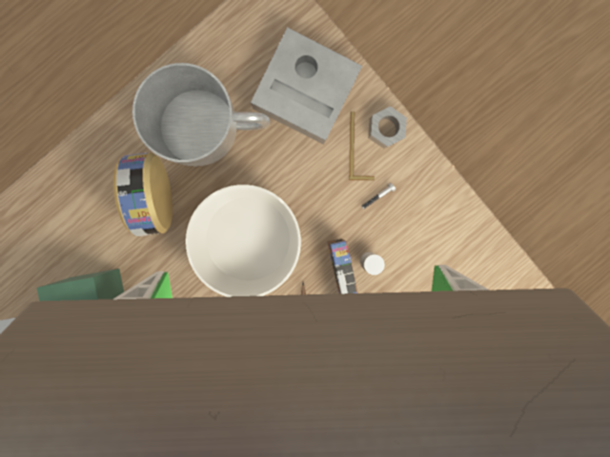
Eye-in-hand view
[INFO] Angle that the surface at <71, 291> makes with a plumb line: 90°
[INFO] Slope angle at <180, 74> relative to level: 89°
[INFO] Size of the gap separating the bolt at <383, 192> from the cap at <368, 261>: 5.0 cm
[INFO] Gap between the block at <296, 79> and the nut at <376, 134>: 3.4 cm
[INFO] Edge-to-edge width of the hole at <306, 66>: 2.5 cm
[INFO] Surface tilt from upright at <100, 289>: 1°
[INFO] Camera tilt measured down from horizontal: 87°
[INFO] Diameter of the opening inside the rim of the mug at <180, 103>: 9.1 cm
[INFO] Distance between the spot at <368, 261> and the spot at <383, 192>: 8.2 cm
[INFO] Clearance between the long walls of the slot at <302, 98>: 1.2 cm
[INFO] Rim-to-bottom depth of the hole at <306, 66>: 2.4 cm
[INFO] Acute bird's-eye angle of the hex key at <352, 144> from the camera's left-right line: 89°
